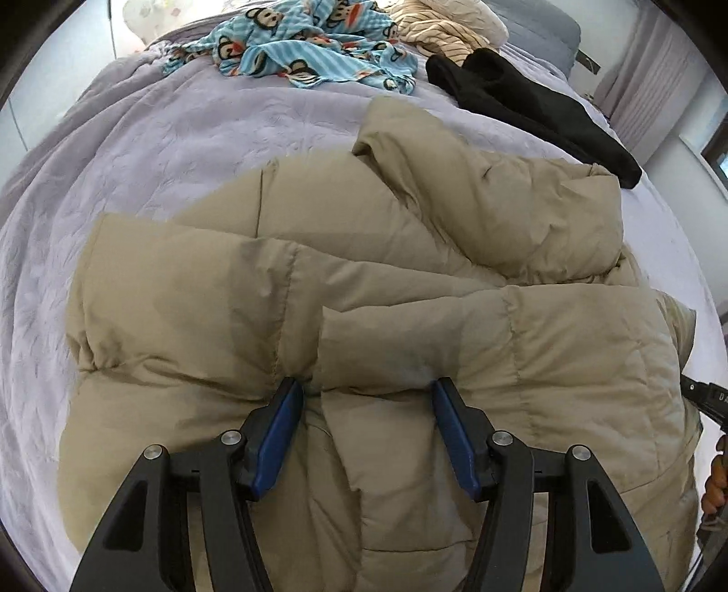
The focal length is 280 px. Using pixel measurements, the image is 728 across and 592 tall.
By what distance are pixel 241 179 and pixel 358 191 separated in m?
0.06

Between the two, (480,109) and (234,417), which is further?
(480,109)

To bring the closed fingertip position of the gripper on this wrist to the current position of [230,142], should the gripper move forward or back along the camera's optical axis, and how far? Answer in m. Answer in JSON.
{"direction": "forward", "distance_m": 0.054}

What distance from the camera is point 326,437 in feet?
0.33

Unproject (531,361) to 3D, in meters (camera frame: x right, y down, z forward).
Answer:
(0.078, 0.024, 0.114)

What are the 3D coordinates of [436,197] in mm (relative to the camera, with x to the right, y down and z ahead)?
(39, -60, 140)

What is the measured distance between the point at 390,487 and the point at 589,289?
0.513ft

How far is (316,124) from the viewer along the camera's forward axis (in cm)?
20.7

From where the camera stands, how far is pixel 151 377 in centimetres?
8.5

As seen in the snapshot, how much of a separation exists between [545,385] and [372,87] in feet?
1.18

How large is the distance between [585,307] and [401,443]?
0.417 ft

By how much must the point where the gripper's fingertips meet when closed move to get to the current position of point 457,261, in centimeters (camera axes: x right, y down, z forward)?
(4.8, -6.0, 0.8)

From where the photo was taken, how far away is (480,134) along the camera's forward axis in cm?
24.6

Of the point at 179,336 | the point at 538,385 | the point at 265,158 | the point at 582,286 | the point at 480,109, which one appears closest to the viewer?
the point at 179,336

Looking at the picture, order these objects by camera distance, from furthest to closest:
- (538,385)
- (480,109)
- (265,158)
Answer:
(480,109), (265,158), (538,385)

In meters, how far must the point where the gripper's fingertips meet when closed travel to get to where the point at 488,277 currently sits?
0.09

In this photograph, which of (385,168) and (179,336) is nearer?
(179,336)

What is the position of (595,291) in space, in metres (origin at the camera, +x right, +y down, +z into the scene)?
(0.144, -0.011, 0.132)

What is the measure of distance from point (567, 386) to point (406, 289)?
9.7 cm

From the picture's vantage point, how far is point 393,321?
0.10 m

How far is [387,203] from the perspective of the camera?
0.431ft

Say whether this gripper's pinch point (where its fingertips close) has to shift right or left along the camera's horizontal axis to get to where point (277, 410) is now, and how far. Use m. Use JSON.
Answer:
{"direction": "left", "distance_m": 0.029}

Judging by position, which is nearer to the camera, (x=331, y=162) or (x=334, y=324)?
(x=334, y=324)

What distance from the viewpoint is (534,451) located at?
0.07m

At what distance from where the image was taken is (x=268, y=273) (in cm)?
10.0

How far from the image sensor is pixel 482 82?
12.05 inches

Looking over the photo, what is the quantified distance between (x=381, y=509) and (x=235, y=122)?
30.0cm
